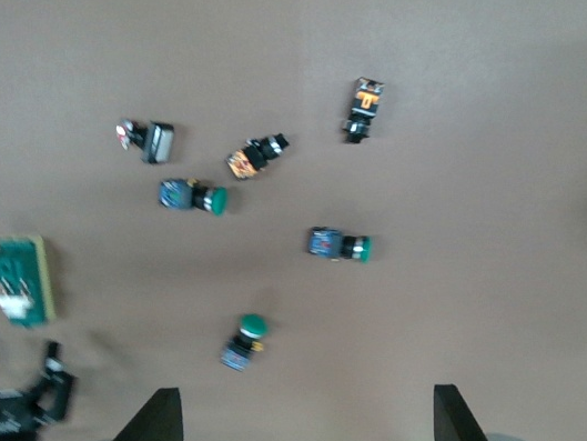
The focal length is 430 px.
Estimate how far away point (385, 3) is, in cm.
50.6
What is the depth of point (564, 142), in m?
0.554
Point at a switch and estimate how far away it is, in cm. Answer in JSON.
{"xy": [21, 280], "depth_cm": 55.1}
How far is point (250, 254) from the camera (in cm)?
59.1
